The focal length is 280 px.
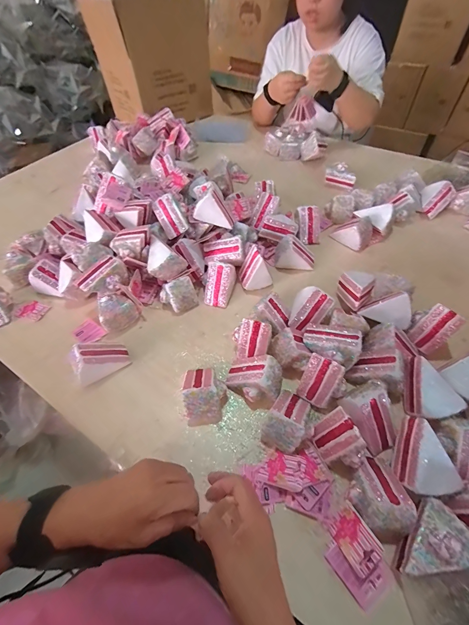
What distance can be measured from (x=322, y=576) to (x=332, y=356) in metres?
0.285

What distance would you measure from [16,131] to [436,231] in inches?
108.68

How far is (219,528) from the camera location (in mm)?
264

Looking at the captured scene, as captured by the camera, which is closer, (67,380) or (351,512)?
(351,512)

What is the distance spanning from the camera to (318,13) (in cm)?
94.9

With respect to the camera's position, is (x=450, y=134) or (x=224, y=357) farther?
(x=450, y=134)

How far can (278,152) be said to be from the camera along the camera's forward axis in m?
1.004

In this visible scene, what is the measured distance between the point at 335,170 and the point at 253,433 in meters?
0.808

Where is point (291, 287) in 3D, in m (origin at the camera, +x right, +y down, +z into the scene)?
(0.130, -0.057, 0.624)

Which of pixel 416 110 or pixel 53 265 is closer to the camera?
pixel 53 265

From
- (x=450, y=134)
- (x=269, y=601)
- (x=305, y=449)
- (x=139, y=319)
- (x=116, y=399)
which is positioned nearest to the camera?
(x=269, y=601)

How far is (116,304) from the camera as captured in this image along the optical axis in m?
0.536

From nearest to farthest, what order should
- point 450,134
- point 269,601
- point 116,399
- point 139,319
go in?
point 269,601, point 116,399, point 139,319, point 450,134

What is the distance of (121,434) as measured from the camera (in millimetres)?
447

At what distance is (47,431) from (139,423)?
41.16 inches

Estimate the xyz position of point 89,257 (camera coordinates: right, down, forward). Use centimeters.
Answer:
(-30.3, -11.6, 57.4)

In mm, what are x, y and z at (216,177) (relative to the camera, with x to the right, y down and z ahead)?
(-50, -383, 779)

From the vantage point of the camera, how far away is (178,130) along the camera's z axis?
0.949 meters

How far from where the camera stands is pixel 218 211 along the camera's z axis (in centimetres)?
59.8

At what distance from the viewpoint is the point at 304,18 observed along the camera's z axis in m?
0.986

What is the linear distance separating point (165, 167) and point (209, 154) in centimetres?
36.9

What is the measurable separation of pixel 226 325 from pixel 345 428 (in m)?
0.287

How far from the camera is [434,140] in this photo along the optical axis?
209.0cm
